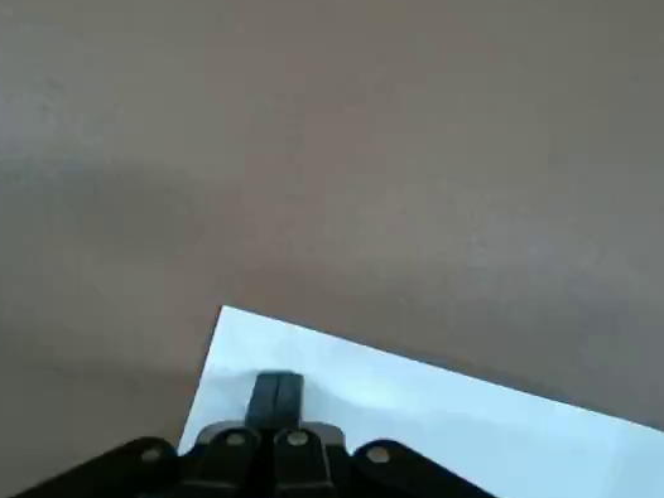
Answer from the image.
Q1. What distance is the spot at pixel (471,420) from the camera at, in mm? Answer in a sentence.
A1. From where the picture was taken, the spot at pixel (471,420) is about 168 mm away.

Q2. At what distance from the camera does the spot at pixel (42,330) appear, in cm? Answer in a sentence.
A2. Looking through the camera, the spot at pixel (42,330) is about 14.8 cm away.

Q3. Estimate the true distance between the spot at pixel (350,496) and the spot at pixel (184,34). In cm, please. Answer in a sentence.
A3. The real-world distance between the spot at pixel (350,496) and the spot at pixel (184,34) is approximately 13.8 cm.

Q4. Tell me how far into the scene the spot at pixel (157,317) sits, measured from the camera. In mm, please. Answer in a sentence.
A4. Seen from the camera, the spot at pixel (157,317) lies at a depth of 153 mm.

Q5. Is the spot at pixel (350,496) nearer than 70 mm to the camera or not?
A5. Nope.

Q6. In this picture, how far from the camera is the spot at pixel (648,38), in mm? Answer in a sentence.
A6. The estimated depth of the spot at pixel (648,38) from the camera is 173 mm.

